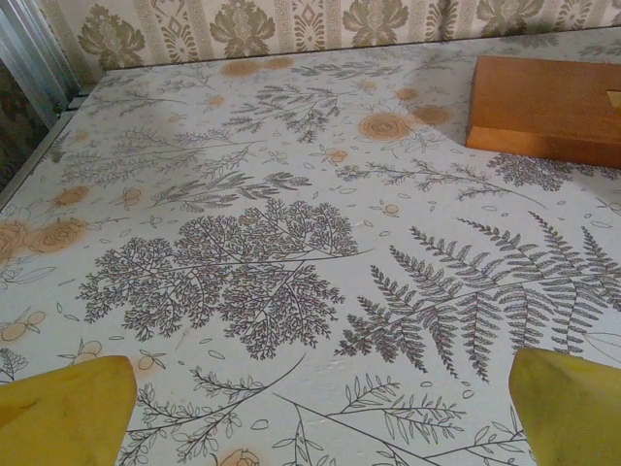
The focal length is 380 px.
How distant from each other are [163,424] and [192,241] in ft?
0.341

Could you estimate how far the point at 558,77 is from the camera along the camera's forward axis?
297 millimetres

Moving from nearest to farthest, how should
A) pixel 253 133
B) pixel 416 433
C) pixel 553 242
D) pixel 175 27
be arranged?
pixel 416 433
pixel 553 242
pixel 253 133
pixel 175 27

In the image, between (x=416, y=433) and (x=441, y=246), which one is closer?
(x=416, y=433)

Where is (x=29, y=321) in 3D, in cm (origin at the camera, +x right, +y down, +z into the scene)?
(-14.9, 4.6, 19.6)

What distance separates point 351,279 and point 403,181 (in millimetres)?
88

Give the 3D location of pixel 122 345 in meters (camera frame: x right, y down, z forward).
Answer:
(-0.093, 0.054, 0.183)

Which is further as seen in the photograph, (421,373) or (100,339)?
(100,339)

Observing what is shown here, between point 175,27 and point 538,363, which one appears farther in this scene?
point 175,27

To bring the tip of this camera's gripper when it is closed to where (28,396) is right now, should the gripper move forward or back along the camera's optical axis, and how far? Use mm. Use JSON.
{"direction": "back", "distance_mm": 21}

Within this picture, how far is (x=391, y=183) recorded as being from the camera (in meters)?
0.252

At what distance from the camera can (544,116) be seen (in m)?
0.262

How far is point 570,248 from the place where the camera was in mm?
205

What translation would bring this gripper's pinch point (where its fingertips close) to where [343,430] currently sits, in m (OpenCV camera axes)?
(0.010, 0.045, 0.058)

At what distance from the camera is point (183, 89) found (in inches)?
14.41

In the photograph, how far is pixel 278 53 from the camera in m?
0.417

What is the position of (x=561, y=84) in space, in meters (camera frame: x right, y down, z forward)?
(0.191, -0.115, 0.288)

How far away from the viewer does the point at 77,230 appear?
0.790ft

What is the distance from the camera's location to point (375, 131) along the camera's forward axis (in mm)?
295

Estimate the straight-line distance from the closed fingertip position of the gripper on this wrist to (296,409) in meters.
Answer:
0.076

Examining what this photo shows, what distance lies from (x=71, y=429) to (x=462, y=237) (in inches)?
7.78

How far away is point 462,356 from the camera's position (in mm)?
168

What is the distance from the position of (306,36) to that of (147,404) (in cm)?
38.6

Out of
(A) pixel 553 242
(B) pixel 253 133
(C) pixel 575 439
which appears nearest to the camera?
(C) pixel 575 439

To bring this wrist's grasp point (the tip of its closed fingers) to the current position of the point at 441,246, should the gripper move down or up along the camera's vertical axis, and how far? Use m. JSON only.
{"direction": "up", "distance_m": 0.027}

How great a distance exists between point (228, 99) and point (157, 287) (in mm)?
207

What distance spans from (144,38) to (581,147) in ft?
1.380
